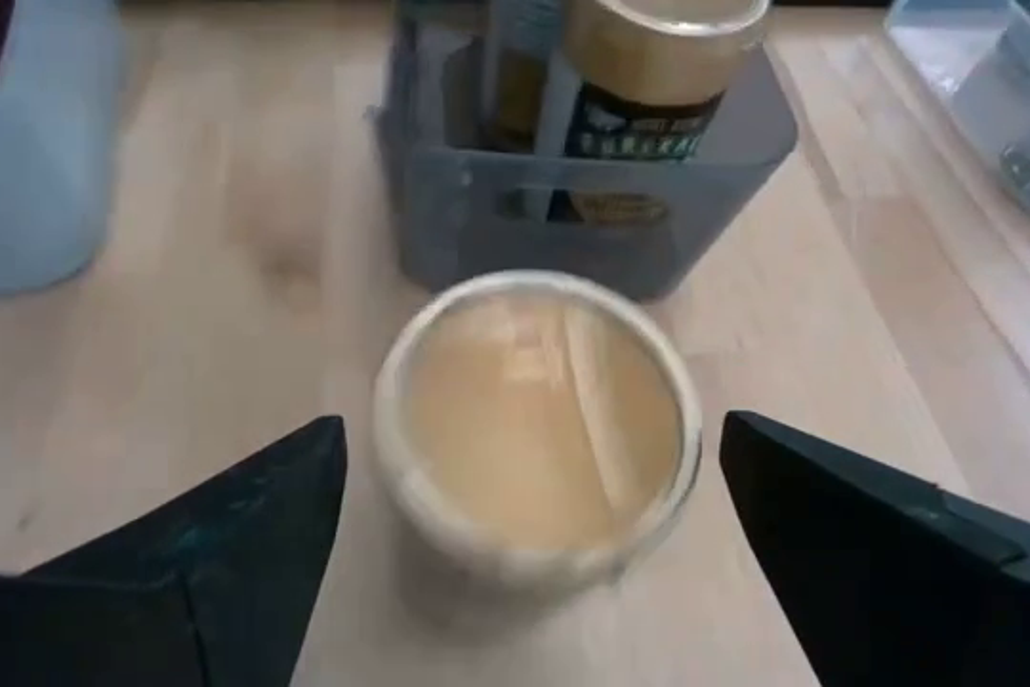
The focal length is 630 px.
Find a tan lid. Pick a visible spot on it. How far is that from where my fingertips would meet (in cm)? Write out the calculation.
Where the fingertips would meet: at (532, 454), depth ~ 10.9 cm
Tan lid: at (657, 50), depth ~ 16.9 cm
Forward = object depth - fingertip depth = 16.9 - 10.9 = 6.0 cm
Right of the fingertips ~ 4.0 cm
Down from the fingertips ~ -9.9 cm
Straight-line distance = sqrt(forward**2 + right**2 + down**2) = sqrt(6.0**2 + 4.0**2 + (-9.9)**2) = 12.2 cm
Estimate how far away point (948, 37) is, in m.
0.354
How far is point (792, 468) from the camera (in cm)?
8.7
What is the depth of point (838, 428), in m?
0.229
